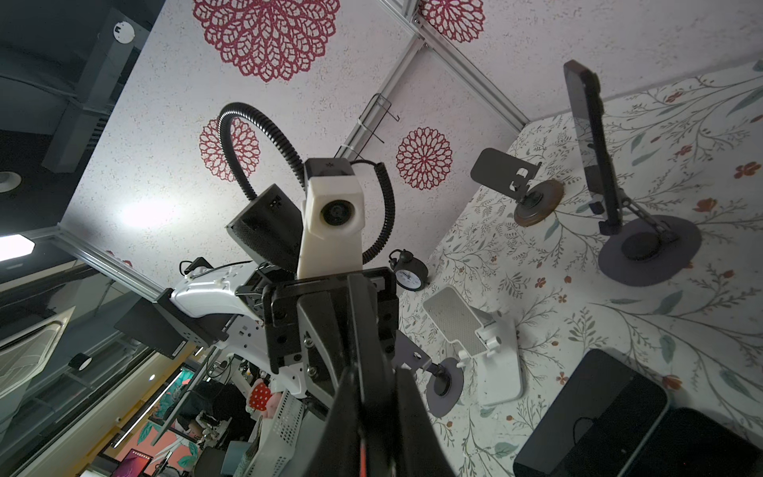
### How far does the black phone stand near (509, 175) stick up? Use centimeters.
12.0 centimeters.

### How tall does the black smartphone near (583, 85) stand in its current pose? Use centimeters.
19.1 centimeters.

